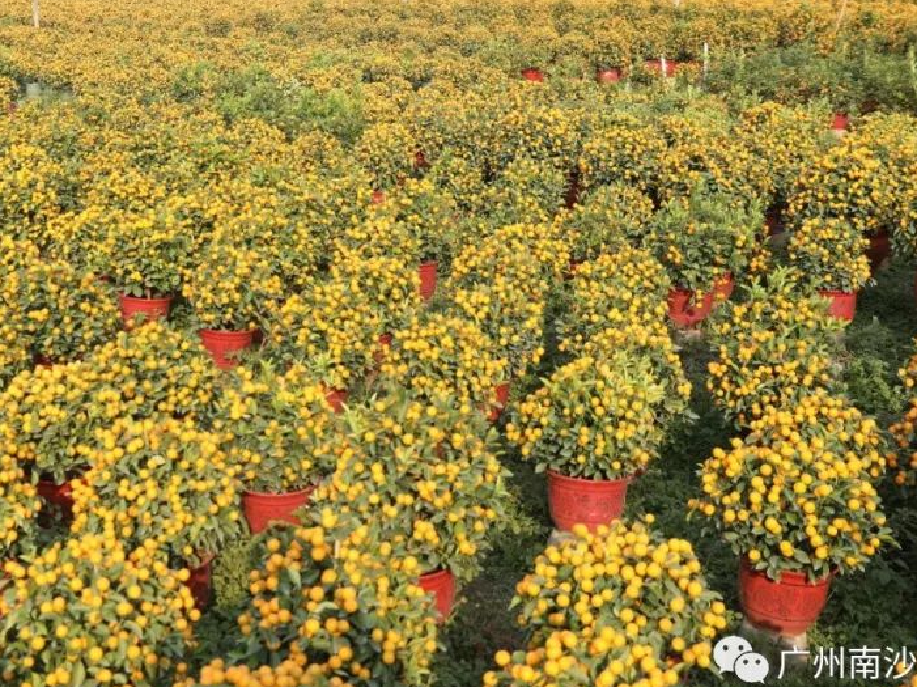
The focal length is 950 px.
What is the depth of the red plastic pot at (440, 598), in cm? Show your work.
Edge pixels: (440, 569), (440, 622)
Real span ≈ 27.9 cm
Span in the image = 622 - 569 = 53 px
Distance = focal length · real span / span in the image = 950 · 27.9 / 53 = 500.1 cm
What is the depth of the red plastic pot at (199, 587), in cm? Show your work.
Edge pixels: (204, 560), (204, 610)
Real span ≈ 26.7 cm
Span in the image = 610 - 560 = 50 px
Distance = focal length · real span / span in the image = 950 · 26.7 / 50 = 507.3 cm
